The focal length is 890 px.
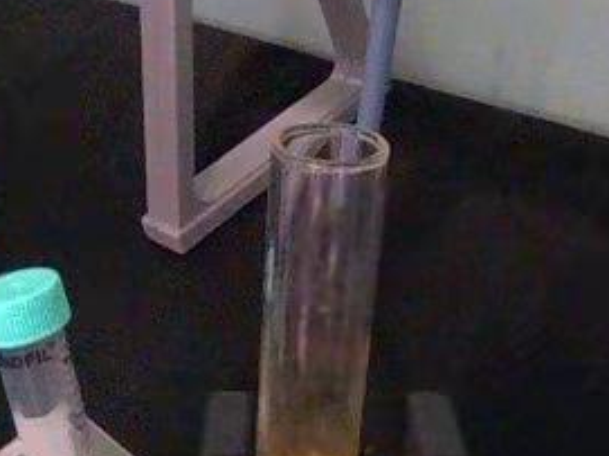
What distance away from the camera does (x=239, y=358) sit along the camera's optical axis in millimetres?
348

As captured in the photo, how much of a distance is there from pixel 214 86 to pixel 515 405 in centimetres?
28.0

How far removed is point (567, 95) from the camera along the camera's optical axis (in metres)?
0.438

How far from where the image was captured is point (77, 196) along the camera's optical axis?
44.9cm

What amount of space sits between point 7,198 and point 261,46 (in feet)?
0.616

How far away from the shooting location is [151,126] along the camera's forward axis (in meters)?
0.385

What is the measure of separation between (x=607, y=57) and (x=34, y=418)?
1.031 ft

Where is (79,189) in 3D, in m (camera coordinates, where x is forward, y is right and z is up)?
(0.452, -0.115, 0.020)

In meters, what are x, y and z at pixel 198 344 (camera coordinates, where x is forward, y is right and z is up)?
(0.359, -0.042, -0.046)

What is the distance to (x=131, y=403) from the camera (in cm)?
33.8

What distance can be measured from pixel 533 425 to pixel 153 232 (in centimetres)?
18.8

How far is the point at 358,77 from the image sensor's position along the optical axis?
0.473m

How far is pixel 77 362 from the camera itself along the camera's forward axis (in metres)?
0.358

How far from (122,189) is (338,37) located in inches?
5.40

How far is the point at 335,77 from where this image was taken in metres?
0.480

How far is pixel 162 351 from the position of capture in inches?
14.08

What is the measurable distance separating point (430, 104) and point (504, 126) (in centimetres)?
4.5

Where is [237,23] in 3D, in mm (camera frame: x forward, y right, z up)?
(568, -44, 134)
